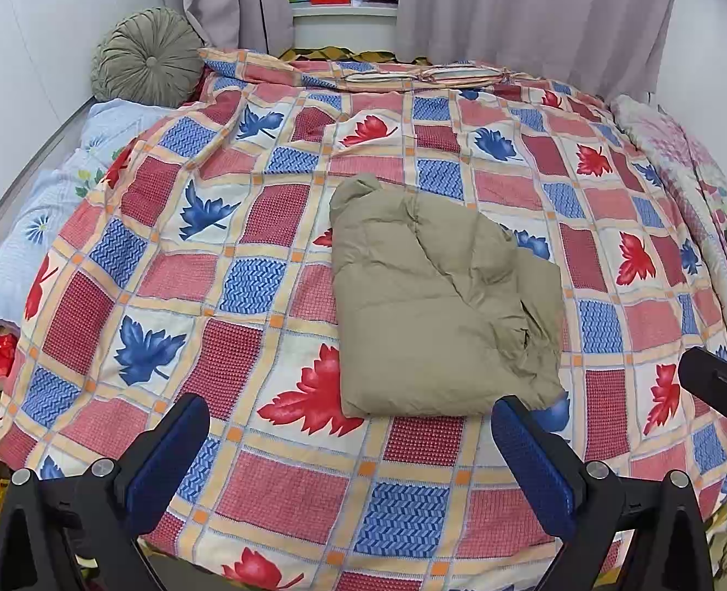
From where this photo was taken, how far away is the leaf-patterned patchwork quilt seen at x=246, y=341? A rough figure will do. Reply in plain English.
Answer: Measured from the camera, the leaf-patterned patchwork quilt seen at x=246, y=341 is 46 centimetres away.
Tell me the distance from the viewpoint to pixel x=201, y=529. A rough figure will do. Reply in plain English.
Answer: The distance from the camera to pixel x=201, y=529 is 31 centimetres.
Along the viewing direction, how far away is pixel x=470, y=191? A rough figure will do. Reply in plain English.
Answer: The distance from the camera to pixel x=470, y=191 is 64 centimetres.
Check which of pixel x=315, y=587 and pixel x=510, y=432 is farther from the camera. Reply in plain English.
Answer: Comparing pixel x=315, y=587 with pixel x=510, y=432, the object at greater depth is pixel x=315, y=587.
please estimate depth for pixel x=356, y=421
A rough figure will do. Reply in plain English.
Answer: The photo places pixel x=356, y=421 at a depth of 41 centimetres.
How far does the camera sit from pixel x=536, y=525? A rough figure will do. Reply in plain English.
Answer: The camera sees pixel x=536, y=525 at a depth of 31 centimetres.
What's the z-distance of pixel x=151, y=235 from the camera? A rough figure will do. Reply in plain English.
Answer: The photo places pixel x=151, y=235 at a depth of 52 centimetres.
In three-dimensional space, how far apart are pixel x=201, y=529 and the leaf-patterned patchwork quilt seen at x=246, y=341? A rough figure will do. Reply in plain English.
Answer: Pixel x=201, y=529 and the leaf-patterned patchwork quilt seen at x=246, y=341 are 27 centimetres apart.
